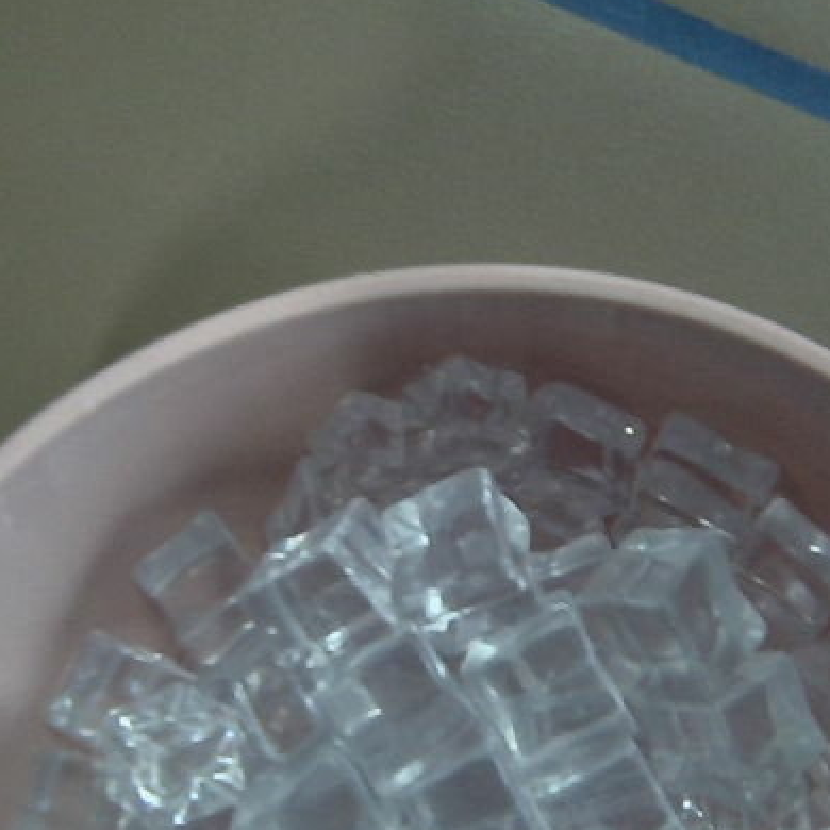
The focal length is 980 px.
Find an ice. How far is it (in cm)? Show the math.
Position in the image: (799, 573)
Edge pixels: (760, 609), (822, 533)
Size in the image = √((822 - 760)² + (609 - 533)²) = 98 px
Physical size ≈ 1.8 cm
Distance = focal length × physical size / size in the image = 980 × 1.8 / 98 = 18.0 cm
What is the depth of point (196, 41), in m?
0.223
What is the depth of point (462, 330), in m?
0.154
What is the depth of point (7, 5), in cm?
22.1
